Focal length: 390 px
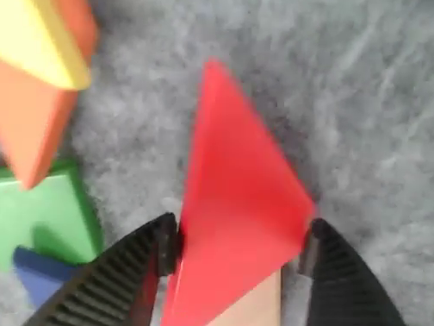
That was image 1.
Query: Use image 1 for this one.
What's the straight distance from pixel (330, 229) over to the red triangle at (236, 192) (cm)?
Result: 3.0 centimetres
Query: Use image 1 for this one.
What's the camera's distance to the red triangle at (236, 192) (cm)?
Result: 10.8 centimetres
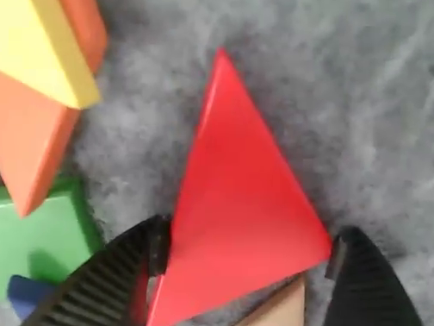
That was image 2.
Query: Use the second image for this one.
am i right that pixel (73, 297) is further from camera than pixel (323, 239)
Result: no
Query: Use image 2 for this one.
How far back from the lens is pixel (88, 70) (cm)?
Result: 7.5 centimetres
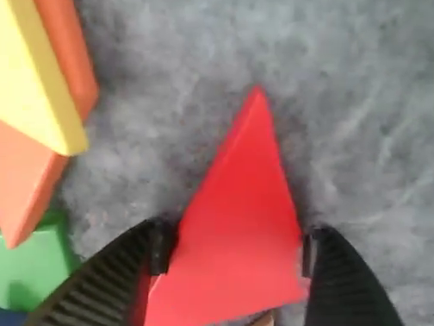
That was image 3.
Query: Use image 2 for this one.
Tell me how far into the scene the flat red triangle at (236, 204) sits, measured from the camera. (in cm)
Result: 10.4 centimetres
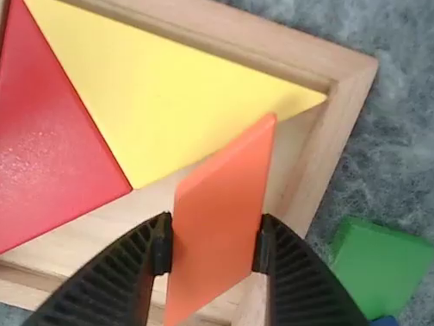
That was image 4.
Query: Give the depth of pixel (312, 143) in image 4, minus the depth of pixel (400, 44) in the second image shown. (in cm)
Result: 4.2 centimetres
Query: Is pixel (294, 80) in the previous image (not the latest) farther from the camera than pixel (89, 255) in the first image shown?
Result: no
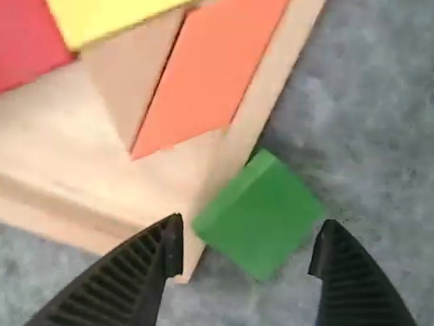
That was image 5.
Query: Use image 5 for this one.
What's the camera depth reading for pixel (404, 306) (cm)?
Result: 9.1 centimetres
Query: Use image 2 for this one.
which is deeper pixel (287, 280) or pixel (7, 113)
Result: pixel (287, 280)
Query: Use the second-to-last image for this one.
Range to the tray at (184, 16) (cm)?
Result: 11.8 centimetres
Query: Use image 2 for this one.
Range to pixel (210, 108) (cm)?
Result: 9.0 centimetres
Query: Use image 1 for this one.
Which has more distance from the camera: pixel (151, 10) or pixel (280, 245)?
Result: pixel (280, 245)
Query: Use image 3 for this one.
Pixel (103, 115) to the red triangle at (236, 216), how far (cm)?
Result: 4.6 centimetres
